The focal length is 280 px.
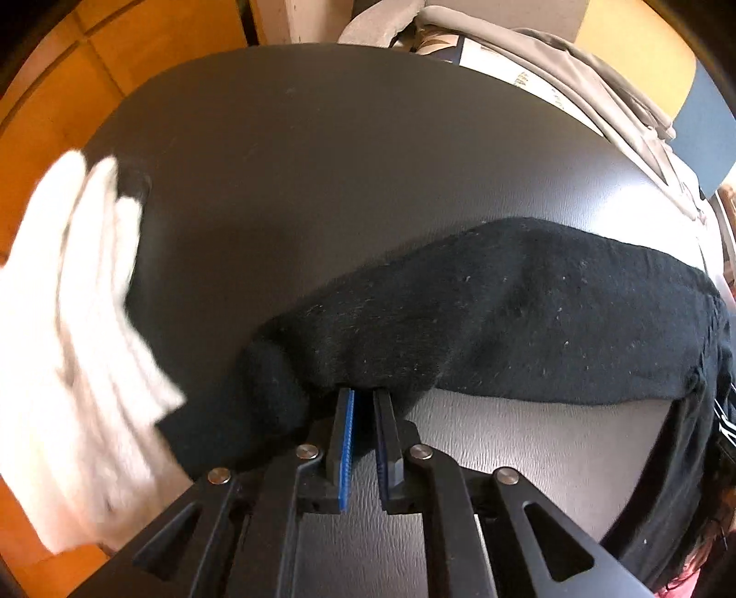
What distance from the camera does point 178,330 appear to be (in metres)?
0.124

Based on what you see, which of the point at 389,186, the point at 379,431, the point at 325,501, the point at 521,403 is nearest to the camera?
the point at 325,501

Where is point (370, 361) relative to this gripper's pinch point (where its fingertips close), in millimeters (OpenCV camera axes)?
(3, -18, -15)

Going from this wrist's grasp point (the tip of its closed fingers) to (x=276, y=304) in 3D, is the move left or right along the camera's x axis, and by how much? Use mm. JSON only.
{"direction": "left", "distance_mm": 40}

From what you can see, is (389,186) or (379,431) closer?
(379,431)

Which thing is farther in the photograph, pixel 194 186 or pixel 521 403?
pixel 194 186

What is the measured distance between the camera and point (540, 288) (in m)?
0.123

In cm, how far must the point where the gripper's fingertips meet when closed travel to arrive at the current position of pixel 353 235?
7.6

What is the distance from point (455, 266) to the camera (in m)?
0.127

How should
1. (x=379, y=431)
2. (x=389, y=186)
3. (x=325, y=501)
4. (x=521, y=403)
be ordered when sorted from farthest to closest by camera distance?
(x=389, y=186), (x=521, y=403), (x=379, y=431), (x=325, y=501)

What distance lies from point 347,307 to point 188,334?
0.269ft

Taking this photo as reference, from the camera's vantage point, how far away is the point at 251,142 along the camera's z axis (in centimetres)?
15.0

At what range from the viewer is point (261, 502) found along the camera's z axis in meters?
0.054

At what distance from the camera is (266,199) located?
0.456 ft

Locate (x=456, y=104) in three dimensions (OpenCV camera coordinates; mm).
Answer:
(70, -162, 159)

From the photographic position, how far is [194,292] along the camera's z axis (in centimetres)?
12.8

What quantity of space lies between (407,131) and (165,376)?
200 mm

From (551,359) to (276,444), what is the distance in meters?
0.135

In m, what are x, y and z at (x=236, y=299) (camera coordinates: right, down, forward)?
(-0.061, -0.010, 0.127)

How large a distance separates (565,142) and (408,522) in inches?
11.41

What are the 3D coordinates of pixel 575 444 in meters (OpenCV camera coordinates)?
(0.115, 0.067, 0.110)

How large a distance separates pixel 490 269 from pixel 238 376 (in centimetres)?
12.8

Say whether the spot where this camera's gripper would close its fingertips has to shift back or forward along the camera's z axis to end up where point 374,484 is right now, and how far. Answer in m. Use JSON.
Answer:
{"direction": "back", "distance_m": 0.021}

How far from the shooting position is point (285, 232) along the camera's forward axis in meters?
0.134

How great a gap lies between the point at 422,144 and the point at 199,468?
0.218 metres

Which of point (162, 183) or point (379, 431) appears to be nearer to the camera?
point (379, 431)

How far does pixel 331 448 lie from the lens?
78mm
